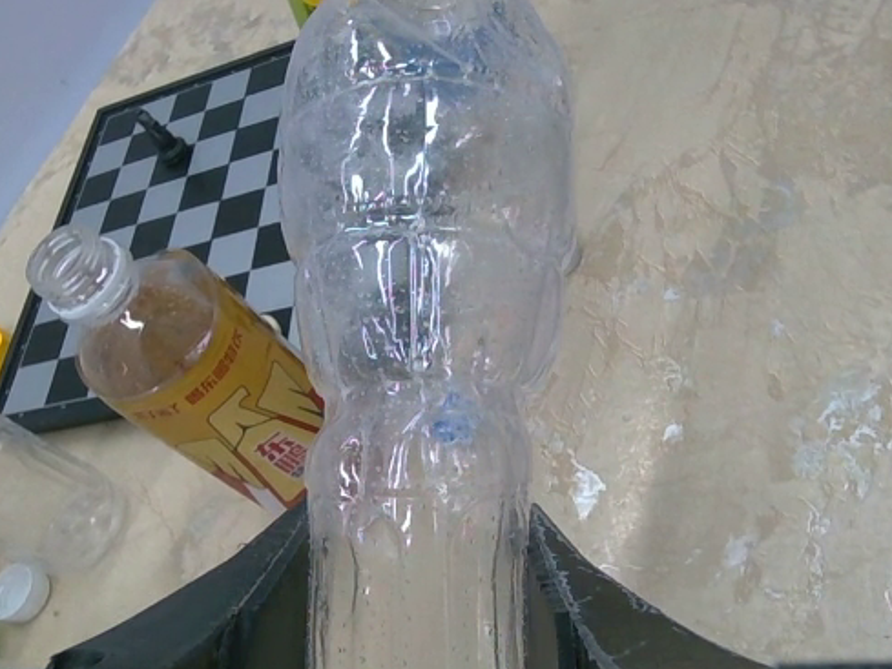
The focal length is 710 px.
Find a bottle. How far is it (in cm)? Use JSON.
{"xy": [177, 352], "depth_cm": 24.7}
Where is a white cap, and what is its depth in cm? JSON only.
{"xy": [19, 593], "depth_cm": 39.2}
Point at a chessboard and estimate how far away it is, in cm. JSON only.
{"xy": [214, 206], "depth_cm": 48.4}
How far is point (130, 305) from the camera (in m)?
0.240
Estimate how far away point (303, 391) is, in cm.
30.1
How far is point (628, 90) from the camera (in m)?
0.435
